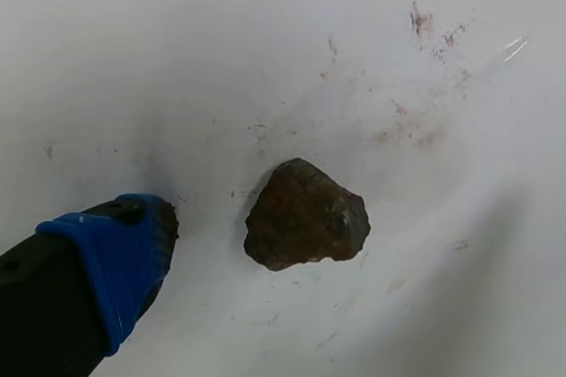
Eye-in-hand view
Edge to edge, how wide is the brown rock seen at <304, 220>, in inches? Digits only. 1.0
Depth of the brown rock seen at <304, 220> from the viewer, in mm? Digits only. 108
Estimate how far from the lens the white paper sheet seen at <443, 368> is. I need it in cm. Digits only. 16.7
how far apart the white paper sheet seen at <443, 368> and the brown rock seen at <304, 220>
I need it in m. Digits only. 0.089
